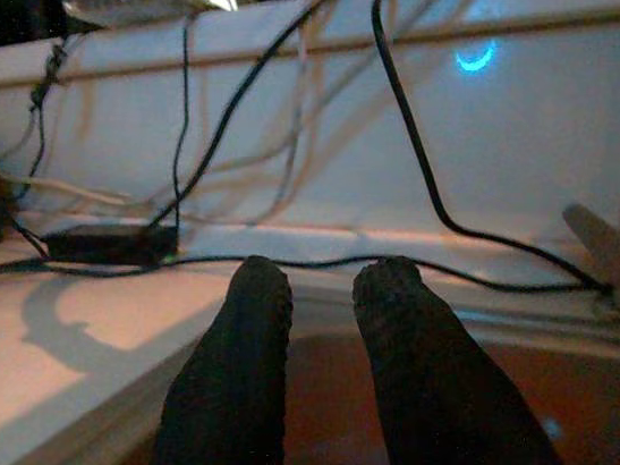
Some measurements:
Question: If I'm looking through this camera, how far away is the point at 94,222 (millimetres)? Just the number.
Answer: 533

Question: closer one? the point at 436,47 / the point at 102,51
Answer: point at 436,47

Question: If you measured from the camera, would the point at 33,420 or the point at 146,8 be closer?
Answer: point at 33,420

